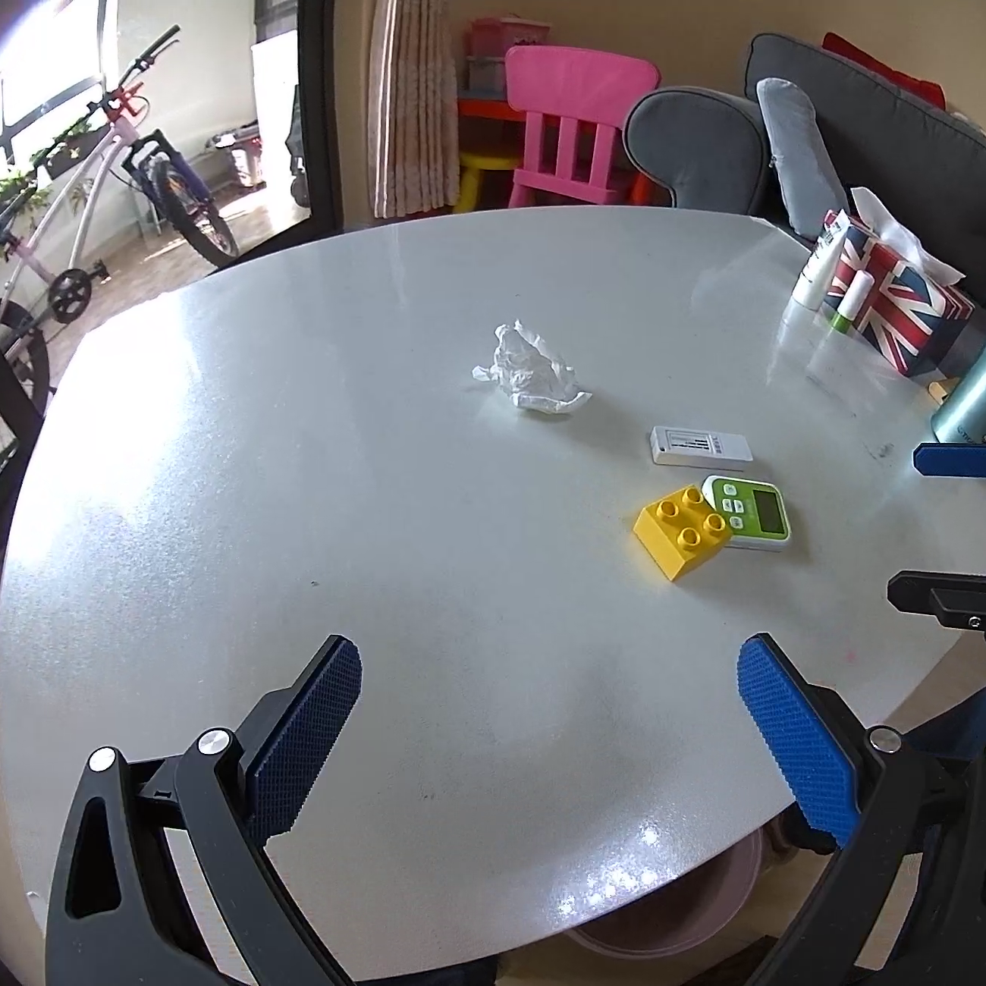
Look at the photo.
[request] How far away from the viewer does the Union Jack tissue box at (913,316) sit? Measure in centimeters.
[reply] 30.7 cm
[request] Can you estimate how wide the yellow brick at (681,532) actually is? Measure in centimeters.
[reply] 3.5 cm
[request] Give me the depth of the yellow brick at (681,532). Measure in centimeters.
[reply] 19.3 cm
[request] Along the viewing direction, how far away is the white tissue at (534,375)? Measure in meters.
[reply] 0.231 m
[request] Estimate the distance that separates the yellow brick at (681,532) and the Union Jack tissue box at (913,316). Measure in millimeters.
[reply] 360 mm
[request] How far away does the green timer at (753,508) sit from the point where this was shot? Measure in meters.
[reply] 0.222 m
